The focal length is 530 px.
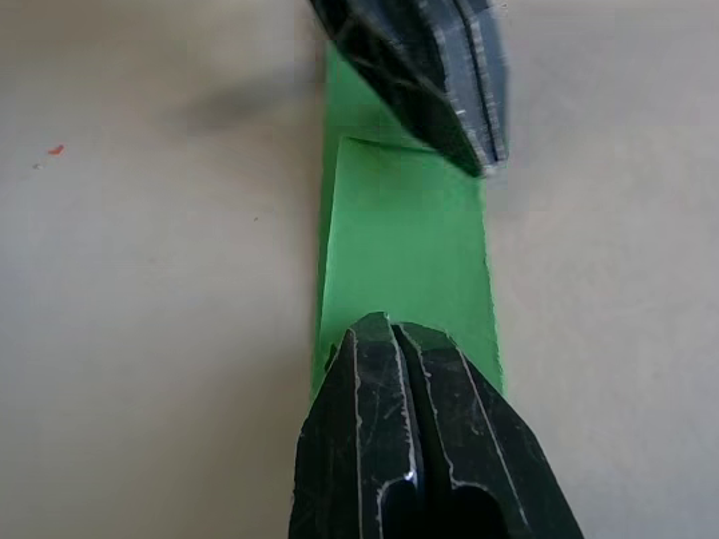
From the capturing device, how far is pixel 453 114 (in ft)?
0.339

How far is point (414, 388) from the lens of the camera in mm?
72

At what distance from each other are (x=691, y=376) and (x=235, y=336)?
0.092 metres

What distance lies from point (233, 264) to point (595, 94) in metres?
0.105

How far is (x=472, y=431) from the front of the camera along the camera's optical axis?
6.5cm

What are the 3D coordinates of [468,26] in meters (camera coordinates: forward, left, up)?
(0.100, -0.021, 0.047)

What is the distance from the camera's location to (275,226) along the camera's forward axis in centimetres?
12.2

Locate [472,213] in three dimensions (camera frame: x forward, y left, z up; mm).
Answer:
(123, -27, 13)

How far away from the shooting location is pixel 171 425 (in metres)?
0.099

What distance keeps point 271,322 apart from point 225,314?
0.010 metres

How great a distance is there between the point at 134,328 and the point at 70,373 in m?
0.015

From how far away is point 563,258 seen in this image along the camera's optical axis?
116 mm

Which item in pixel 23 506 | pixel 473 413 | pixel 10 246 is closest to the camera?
pixel 473 413

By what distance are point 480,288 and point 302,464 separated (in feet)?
0.210

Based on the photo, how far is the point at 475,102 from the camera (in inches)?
4.06

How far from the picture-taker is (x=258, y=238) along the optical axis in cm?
12.1

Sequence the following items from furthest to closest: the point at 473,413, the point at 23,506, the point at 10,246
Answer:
the point at 10,246
the point at 23,506
the point at 473,413

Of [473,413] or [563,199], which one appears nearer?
[473,413]

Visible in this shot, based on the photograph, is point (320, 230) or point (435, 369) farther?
point (320, 230)

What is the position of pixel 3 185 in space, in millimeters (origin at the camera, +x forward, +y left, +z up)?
(129, 89, 21)

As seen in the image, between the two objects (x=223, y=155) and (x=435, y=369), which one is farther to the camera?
(x=223, y=155)

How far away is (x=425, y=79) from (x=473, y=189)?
0.108 ft

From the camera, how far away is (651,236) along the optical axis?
0.392ft
